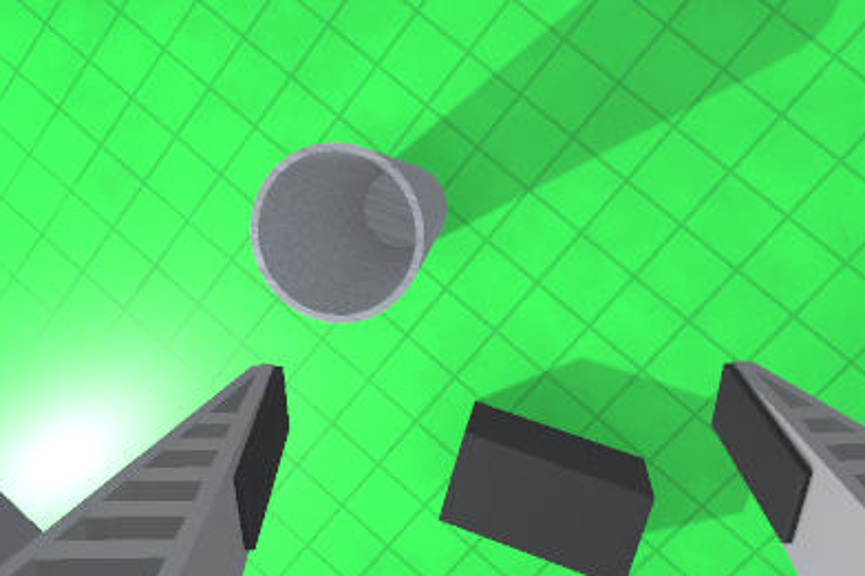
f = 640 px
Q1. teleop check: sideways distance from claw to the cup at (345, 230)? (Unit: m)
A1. left 0.055 metres

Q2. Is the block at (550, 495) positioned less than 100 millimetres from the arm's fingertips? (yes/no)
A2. no

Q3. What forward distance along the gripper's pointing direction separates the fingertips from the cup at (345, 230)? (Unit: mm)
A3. 172 millimetres

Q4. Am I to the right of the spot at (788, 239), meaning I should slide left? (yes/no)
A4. no

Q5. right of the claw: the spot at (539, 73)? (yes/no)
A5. yes

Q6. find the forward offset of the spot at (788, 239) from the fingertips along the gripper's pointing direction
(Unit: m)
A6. 0.160 metres

